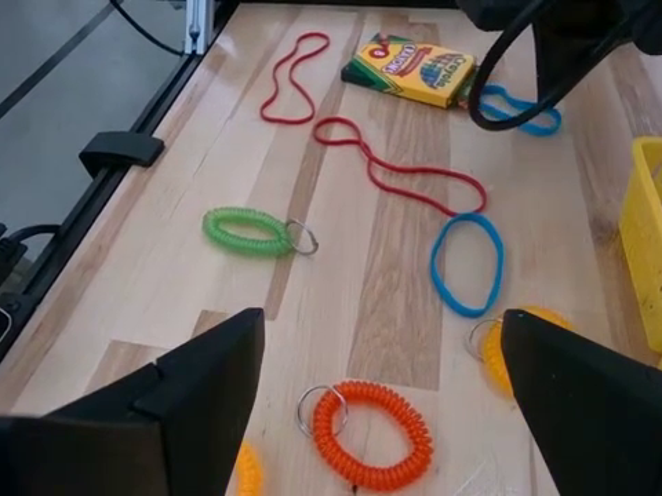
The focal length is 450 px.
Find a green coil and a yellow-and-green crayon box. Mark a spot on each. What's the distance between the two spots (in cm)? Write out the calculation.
Green coil: at (275, 247), depth ≈ 27.4 cm
Yellow-and-green crayon box: at (418, 70), depth ≈ 36.8 cm
Gap across the image ≈ 17.9 cm
Depth gap = 36.8 - 27.4 = 9.4 cm
Distance = sqrt(gap across the image^2 + depth gap^2) = sqrt(17.9^2 + 9.4^2) = 20.2 cm
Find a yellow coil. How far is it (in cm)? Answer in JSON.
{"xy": [250, 474], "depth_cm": 19.6}
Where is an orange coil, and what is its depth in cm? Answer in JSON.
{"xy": [403, 470], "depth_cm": 19.4}
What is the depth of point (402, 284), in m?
0.26
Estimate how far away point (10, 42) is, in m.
2.22
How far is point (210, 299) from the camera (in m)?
0.26
